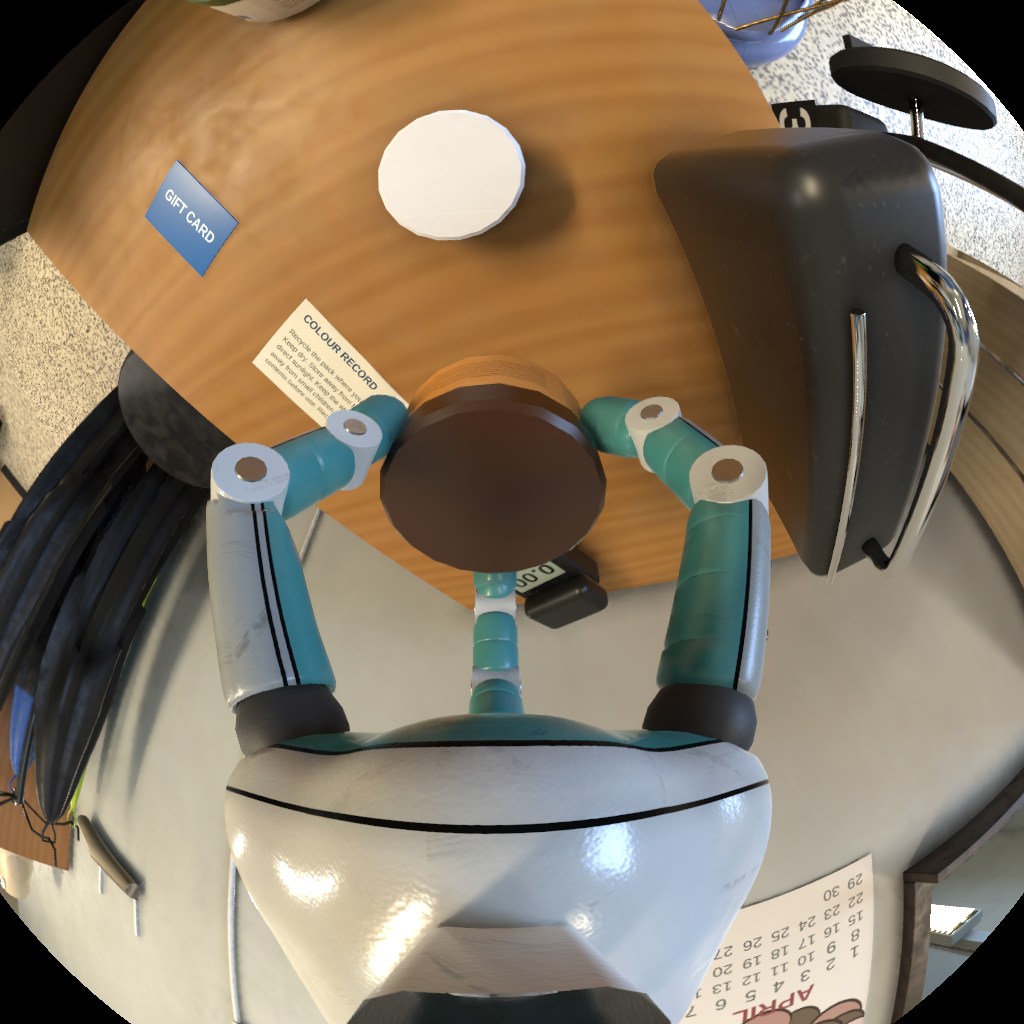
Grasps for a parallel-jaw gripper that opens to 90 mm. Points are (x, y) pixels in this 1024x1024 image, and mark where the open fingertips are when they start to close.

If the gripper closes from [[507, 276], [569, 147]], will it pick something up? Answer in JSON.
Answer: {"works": false, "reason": "slips"}

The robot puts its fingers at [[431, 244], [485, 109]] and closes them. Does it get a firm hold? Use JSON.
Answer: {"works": true}

